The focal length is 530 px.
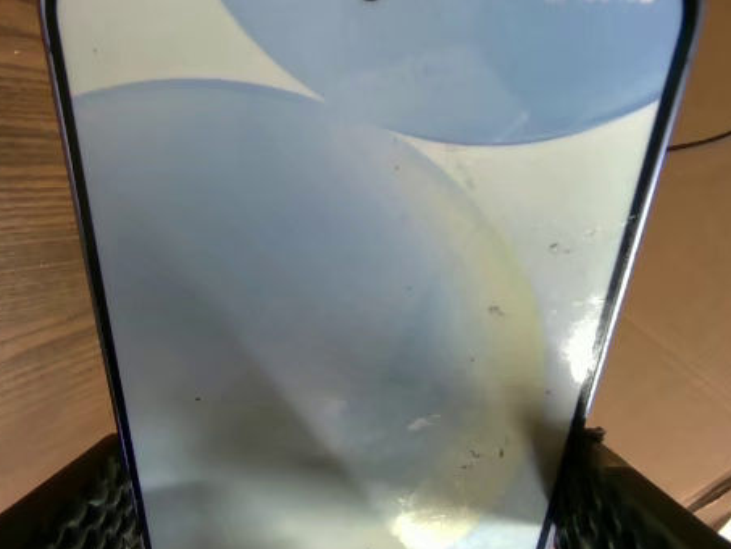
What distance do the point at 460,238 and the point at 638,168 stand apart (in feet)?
0.08

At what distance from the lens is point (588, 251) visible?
73mm

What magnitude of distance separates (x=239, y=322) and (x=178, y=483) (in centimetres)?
3.3

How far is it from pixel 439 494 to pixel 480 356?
0.03m

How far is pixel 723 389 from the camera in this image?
729mm

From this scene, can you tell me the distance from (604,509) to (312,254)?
0.06 meters

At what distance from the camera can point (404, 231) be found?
71 millimetres

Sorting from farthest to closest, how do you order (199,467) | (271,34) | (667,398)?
(667,398)
(199,467)
(271,34)

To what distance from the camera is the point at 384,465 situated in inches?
3.43

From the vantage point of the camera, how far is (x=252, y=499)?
0.288 ft

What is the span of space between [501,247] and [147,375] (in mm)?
55

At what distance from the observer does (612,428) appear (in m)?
0.82

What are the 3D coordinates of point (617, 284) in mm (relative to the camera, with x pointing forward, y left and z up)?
(76, -35, -1)

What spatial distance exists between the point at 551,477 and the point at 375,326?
4.2 centimetres

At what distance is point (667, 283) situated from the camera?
0.74m

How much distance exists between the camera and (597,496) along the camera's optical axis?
3.32 inches

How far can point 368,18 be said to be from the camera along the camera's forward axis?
0.198 feet

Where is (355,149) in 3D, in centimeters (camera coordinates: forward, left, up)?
(6.6, 0.1, 1.6)

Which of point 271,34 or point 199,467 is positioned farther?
point 199,467

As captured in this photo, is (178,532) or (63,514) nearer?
(63,514)

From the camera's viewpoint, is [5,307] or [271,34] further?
[5,307]

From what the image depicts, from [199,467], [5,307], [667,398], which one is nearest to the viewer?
[199,467]

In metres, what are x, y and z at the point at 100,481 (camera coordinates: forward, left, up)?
(0.071, 0.038, -0.029)
